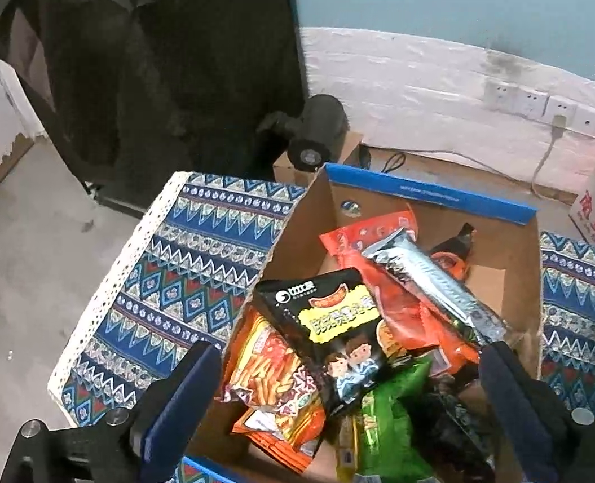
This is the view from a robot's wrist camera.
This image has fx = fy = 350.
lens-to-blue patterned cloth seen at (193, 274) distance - 45.1 cm
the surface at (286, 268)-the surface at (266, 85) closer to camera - The surface at (286, 268)
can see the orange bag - Yes
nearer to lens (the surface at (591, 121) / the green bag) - The green bag
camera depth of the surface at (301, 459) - 28.0 cm
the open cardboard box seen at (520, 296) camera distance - 28.2 cm
